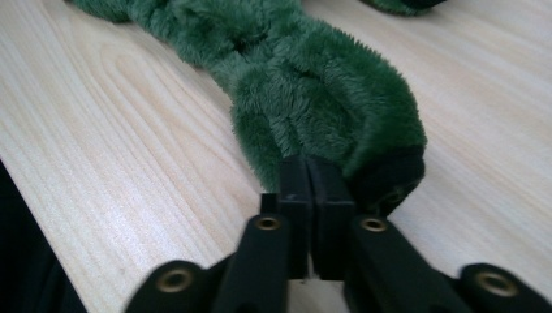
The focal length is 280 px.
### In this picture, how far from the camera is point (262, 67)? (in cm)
9.4 centimeters

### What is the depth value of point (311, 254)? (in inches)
3.0 inches

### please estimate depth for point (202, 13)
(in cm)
11.8 centimeters

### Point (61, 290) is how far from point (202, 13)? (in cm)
12.5 centimeters

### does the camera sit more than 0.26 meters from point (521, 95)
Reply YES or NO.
NO

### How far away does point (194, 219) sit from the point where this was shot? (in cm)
11.5 centimeters

